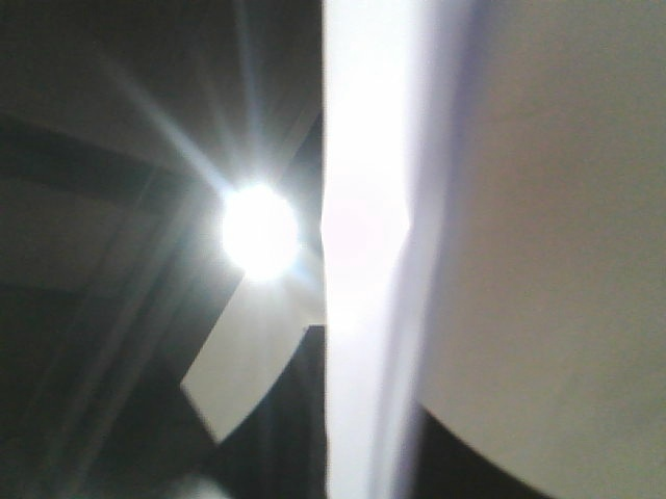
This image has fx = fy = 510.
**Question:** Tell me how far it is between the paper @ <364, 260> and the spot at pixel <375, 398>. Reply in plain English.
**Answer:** Somewhere around 28 millimetres.

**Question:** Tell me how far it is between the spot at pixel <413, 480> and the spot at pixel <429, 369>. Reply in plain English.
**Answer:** Somewhere around 518 millimetres.

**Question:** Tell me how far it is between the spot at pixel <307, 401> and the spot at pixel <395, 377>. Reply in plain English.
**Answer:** Somewhere around 130 millimetres.

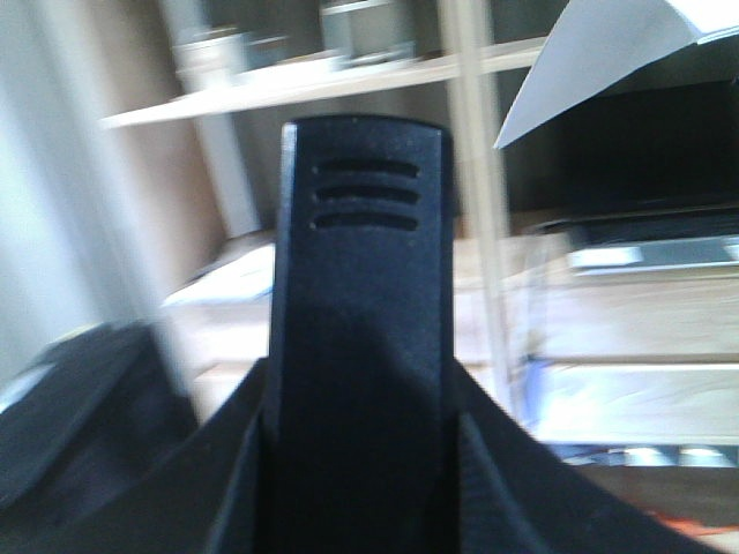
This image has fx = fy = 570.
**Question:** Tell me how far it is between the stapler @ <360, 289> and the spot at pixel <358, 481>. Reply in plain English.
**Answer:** Somewhere around 31 millimetres.

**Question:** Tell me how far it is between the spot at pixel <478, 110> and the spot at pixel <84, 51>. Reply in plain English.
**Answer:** Somewhere around 582 millimetres.

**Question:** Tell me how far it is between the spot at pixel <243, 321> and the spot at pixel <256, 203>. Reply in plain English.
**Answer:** Somewhere around 303 millimetres.

